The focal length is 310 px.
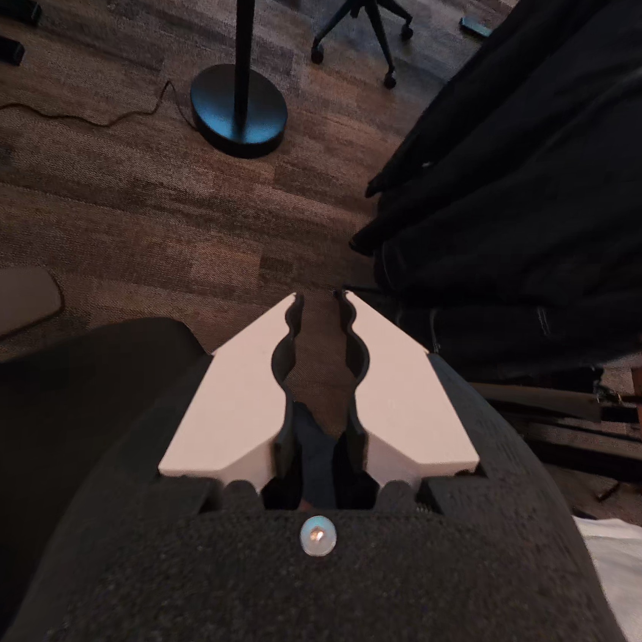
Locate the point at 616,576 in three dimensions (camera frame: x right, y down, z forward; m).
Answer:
(0.216, 0.187, 0.219)

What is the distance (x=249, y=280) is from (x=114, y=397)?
2.284 ft

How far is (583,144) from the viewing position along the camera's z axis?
39.2 centimetres

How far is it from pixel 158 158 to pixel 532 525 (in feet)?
4.698

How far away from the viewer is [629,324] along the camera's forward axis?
391mm

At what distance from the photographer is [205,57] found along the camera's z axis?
4.284ft

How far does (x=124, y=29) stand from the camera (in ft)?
4.016

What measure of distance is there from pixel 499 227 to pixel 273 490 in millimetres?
536

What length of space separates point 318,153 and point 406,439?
1.524 meters

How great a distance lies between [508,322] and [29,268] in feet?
2.209

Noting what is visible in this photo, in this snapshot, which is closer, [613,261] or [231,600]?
[231,600]

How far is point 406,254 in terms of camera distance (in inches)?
26.85

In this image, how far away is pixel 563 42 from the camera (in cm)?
47.3

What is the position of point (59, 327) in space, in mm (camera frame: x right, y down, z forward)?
(-808, 19, 957)

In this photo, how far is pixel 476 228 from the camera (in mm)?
515

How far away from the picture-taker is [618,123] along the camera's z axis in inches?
14.41

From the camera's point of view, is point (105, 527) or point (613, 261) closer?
point (105, 527)

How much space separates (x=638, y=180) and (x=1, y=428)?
36.72 inches

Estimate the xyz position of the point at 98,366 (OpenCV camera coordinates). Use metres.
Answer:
(-0.387, 0.079, 0.538)

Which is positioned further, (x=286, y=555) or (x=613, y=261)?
(x=613, y=261)

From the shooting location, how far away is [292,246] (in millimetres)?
1248
